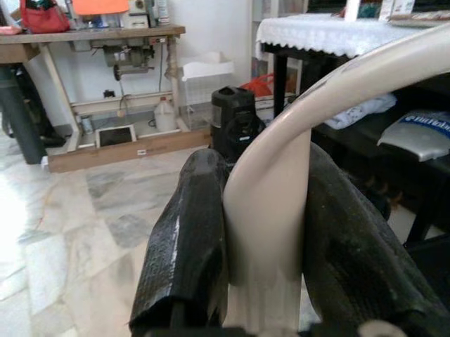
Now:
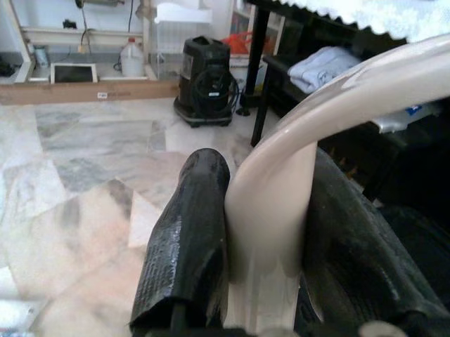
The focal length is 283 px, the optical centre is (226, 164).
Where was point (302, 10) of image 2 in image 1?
[318, 53]
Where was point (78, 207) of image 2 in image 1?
[131, 263]
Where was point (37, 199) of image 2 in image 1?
[94, 259]
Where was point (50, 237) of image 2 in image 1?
[109, 295]
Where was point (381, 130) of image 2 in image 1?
[421, 159]
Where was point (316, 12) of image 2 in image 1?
[333, 52]
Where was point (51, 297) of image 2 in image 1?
out of view
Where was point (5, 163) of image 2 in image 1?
[65, 227]
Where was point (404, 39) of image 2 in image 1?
hidden
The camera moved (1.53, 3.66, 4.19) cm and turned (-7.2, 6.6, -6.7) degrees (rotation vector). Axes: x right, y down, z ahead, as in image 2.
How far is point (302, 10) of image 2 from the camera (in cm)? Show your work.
Match in image 1: (318, 53)
Lens distortion: small
With the camera's turn undone = (318, 53) rotated by (7.2, -6.6, 6.7) degrees = (302, 24)
Disparity in y = 24 - 10 = 14 px
Pixels from centre = 24 - 164 = -140 px
Depth = (focal length · move down - pixels from centre · move ahead) / disparity = (283 · 3.66 - (-140) · 4.19) / 14 = (1035.78 - (-586.6)) / 14 = 1622.38 / 14 = 115.9 cm
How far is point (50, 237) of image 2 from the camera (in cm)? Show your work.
Match in image 1: (109, 295)
Lens distortion: small
With the camera's turn undone = (109, 295) rotated by (7.2, -6.6, 6.7) degrees = (62, 244)
Disparity in x = 62 - 50 = 12 px
Pixels from centre = 62 - 226 = -164 px
Depth = (focal length · move right - pixels from centre · move ahead) / disparity = (283 · 1.53 - (-164) · 4.19) / 12 = (432.99 - (-687.16)) / 12 = 1120.15 / 12 = 93.3 cm
